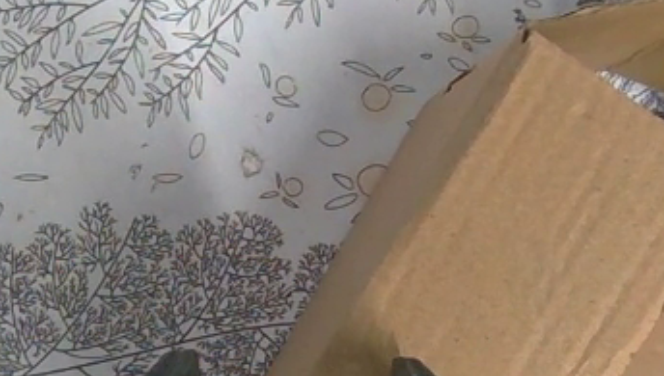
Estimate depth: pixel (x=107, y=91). Around 9.1 inches
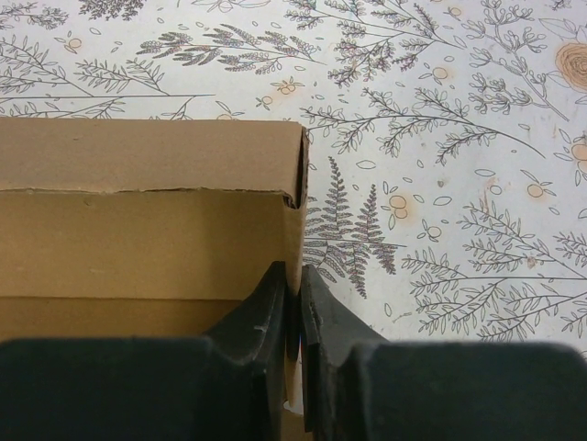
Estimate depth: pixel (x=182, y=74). Around 9.3 inches
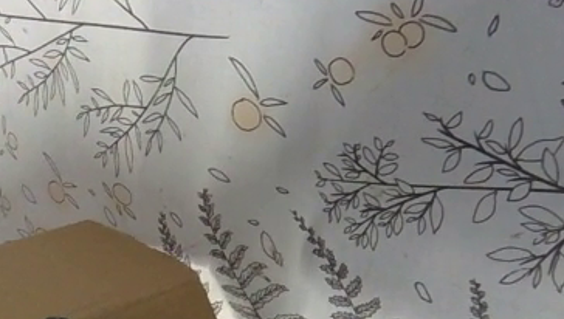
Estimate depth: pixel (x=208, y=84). Around 6.6 inches
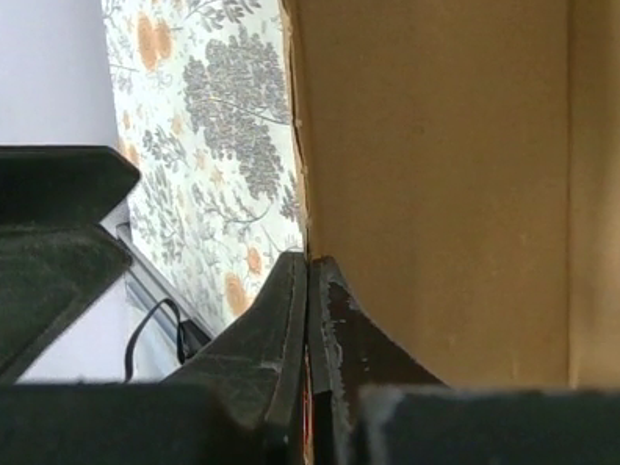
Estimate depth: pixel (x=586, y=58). Around 7.7 inches
